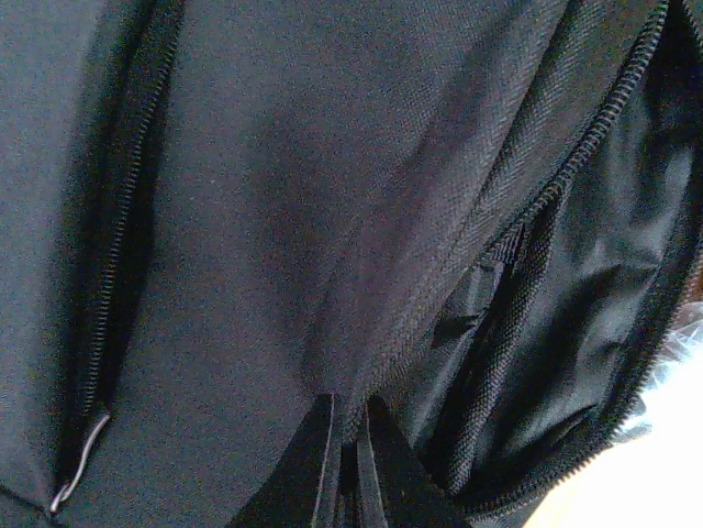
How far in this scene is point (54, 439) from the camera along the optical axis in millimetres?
125

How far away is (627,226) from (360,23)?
0.092 meters

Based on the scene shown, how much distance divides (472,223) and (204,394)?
8.9 cm

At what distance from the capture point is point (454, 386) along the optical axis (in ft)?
0.380

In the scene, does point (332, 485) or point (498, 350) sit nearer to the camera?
point (332, 485)

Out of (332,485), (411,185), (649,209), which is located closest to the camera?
(332,485)

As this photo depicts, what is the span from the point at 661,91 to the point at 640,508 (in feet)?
0.407

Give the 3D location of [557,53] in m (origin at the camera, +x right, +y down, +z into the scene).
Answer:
(0.045, -0.045, 0.091)

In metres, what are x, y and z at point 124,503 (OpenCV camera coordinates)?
(-0.068, 0.072, 0.129)

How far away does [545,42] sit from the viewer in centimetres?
8.8

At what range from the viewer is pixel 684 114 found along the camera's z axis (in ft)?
0.382

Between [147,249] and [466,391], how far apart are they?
0.099 meters

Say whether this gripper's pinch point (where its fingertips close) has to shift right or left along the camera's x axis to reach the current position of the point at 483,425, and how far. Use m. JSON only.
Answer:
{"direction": "right", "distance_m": 0.036}

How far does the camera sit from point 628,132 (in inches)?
4.66

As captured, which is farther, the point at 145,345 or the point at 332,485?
the point at 145,345

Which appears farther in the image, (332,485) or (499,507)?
(499,507)

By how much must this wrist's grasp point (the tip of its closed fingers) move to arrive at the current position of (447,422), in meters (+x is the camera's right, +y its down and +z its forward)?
(0.026, 0.008, 0.020)

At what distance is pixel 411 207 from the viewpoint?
95mm

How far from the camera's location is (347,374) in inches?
3.61

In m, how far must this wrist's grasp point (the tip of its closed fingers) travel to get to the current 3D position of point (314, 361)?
0.018

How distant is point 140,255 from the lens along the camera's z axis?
12.7 cm

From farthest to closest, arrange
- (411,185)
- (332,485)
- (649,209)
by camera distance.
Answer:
(649,209)
(411,185)
(332,485)

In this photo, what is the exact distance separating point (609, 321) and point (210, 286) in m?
0.113

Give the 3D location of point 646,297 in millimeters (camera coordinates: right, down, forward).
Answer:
(84, 9, 120)

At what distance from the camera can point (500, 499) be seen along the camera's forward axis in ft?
0.351

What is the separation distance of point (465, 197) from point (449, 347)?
4.3cm

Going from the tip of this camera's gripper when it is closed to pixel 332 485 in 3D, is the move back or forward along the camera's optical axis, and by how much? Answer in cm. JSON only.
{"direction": "back", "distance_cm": 2.1}
